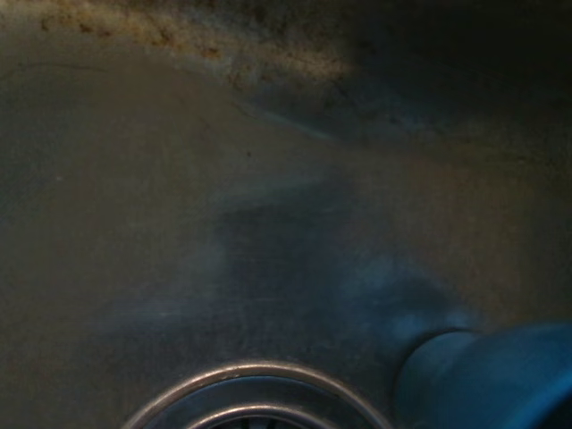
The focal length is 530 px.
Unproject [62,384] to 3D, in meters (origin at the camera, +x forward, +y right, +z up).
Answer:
(0.166, -0.071, -0.052)

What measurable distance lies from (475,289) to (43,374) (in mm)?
142

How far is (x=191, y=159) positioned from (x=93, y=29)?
0.053m

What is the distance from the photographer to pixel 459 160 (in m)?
0.187

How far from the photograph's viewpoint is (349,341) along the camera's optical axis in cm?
17.8

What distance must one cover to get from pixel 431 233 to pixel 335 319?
0.145 ft

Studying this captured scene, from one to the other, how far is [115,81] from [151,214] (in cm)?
4.5

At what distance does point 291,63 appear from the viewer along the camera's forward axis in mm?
181

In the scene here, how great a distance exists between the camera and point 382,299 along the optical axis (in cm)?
18.0

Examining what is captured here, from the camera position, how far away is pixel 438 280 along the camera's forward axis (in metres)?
0.183

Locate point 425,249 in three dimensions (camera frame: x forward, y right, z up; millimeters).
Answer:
(184, 45, -11)

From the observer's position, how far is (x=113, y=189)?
173mm

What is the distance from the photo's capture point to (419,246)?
183mm

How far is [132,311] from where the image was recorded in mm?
170

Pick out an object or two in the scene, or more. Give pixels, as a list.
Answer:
- drain ring [254,393]
- mug [500,380]
